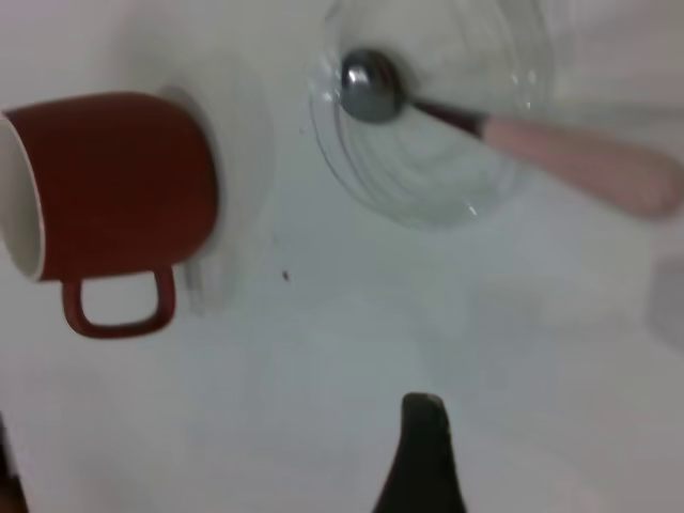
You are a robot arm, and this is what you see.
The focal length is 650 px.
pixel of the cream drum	not in view
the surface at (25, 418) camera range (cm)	73.0
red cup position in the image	(118, 182)
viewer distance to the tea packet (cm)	not found
